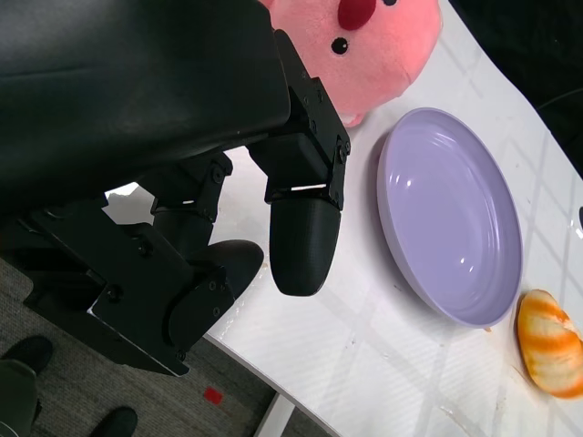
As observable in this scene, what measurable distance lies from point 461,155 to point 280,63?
34.5 centimetres

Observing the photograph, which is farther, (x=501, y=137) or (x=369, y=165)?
(x=501, y=137)

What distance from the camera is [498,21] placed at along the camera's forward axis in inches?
28.80

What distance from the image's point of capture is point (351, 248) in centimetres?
27.4

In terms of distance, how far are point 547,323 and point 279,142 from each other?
0.368m

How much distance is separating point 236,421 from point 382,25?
3.108 ft

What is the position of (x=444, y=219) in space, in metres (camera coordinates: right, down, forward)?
(0.142, 0.001, 0.347)

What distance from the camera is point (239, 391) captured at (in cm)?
91.8

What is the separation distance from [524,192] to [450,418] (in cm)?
32.0

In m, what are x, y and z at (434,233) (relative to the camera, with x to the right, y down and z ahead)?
(0.128, 0.014, 0.333)

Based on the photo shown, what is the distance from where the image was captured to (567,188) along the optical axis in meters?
0.560

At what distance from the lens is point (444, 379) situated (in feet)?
0.975

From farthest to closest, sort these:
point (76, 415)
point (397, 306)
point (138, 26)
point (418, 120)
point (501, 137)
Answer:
point (76, 415) → point (501, 137) → point (418, 120) → point (397, 306) → point (138, 26)

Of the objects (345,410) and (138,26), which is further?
(345,410)

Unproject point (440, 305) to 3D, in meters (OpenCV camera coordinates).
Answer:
(0.121, 0.073, 0.303)

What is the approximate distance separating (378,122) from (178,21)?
0.288 m

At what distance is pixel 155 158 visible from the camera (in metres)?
0.065

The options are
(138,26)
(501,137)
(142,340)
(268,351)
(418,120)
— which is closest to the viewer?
(138,26)

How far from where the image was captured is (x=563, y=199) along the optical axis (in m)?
0.540

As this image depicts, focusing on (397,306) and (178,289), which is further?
(397,306)

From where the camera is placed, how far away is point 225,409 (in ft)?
2.912

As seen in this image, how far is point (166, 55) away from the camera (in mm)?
64

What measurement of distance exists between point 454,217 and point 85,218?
34.9 centimetres
